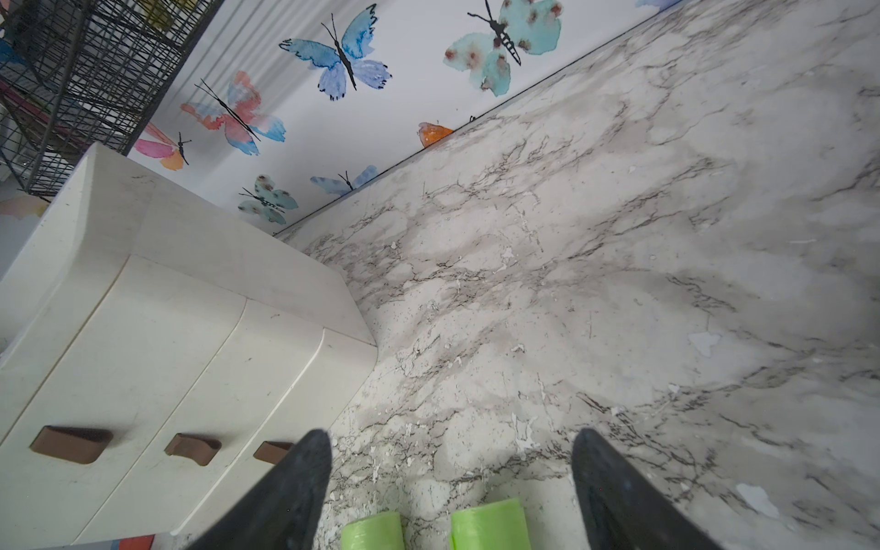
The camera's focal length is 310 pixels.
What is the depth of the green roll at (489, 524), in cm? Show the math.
Real size: about 4.8 cm
Endpoints: (451, 524), (525, 524)
Size in the image = 525 - 451 = 74 px
Depth = focal length * real size / size in the image = 310 * 4.8 / 74 = 20.1 cm
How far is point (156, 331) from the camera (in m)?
0.228
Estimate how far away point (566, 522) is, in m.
0.205
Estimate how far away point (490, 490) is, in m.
0.239
